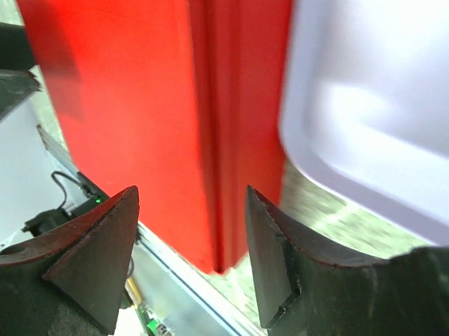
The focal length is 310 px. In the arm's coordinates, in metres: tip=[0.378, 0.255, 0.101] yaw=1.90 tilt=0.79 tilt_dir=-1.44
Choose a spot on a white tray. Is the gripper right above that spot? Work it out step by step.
White tray: at (370, 86)
Where the gripper would land: (231, 164)
Error right in the image ≈ 0.038 m
Error up in the image ≈ 0.040 m
Image right, in the arm's axes = (cos(yaw), sin(yaw)) = (cos(1.90), sin(1.90)) = (-0.323, 0.946)
Image up, in the arm's axes = (-sin(yaw), cos(yaw)) = (-0.946, -0.323)
Move = error right × image right + error up × image up = 0.038 × (-0.323, 0.946) + 0.040 × (-0.946, -0.323) = (-0.050, 0.023) m
Goal = tip + move = (0.378, 0.255) + (-0.050, 0.023) = (0.328, 0.278) m
Distance to move = √((-0.050)² + 0.023²) = 0.055 m
Lined up (within 0.02 m)? 0.055 ≥ 0.02, so no
